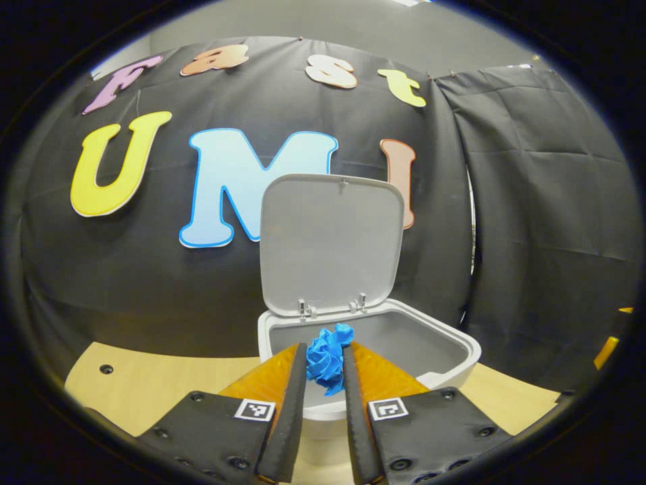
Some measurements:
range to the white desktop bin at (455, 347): 0.182 m
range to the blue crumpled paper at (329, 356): 0.119 m
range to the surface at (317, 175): 0.266 m
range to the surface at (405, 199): 0.617 m
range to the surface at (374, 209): 0.309 m
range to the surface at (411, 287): 0.668 m
